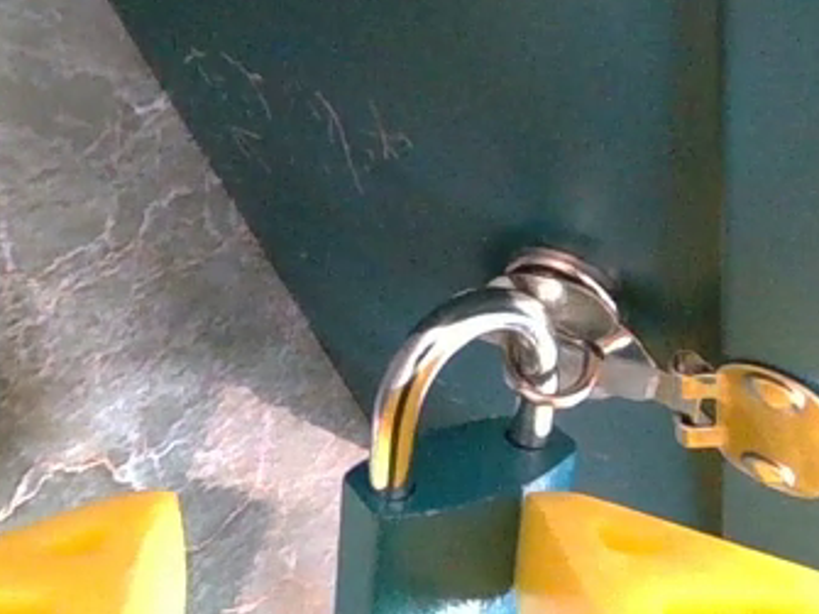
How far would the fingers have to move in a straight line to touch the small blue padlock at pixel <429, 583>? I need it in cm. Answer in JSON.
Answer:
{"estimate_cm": 1.0}
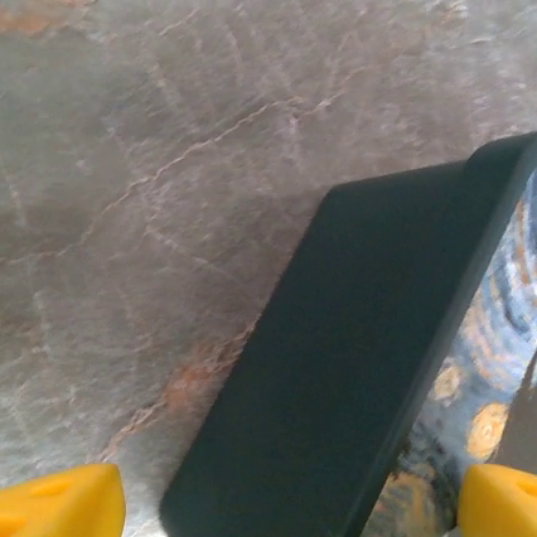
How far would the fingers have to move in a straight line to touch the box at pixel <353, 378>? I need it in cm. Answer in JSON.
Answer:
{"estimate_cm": 2.4}
